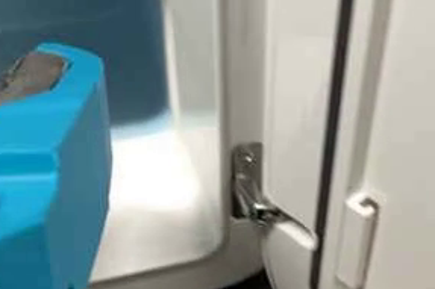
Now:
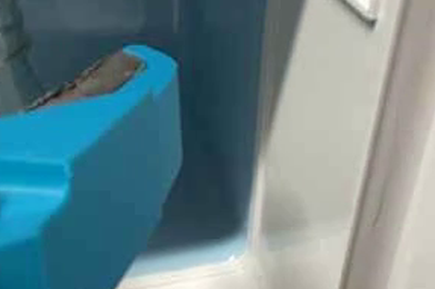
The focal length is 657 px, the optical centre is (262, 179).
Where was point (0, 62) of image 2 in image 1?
out of view
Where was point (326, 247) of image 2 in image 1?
[210, 76]
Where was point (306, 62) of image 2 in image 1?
out of view
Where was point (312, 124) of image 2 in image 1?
out of view
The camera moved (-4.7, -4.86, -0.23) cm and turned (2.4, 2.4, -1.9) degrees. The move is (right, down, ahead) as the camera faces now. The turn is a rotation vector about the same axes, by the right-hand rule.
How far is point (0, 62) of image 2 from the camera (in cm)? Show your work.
Match in image 1: out of view, so can't triangulate
Depth by eye ≈ 22.7 cm
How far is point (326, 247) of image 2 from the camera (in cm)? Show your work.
Match in image 1: (210, 76)
Lens distortion: small
With the camera's turn undone = (210, 76) rotated by (-2.4, -2.4, 1.9) degrees = (186, 102)
Shift in y = 102 − 247 = -145 px
Pixels from centre = 102 − 179 = -77 px
Depth = (focal length × move down − pixels from centre × move ahead) ÷ shift = (657 × (-4.86) − (-77) × (-0.23)) ÷ (-145) = (-3193.02 − 17.71) ÷ (-145) = -3210.73 ÷ (-145) = 22.1 cm
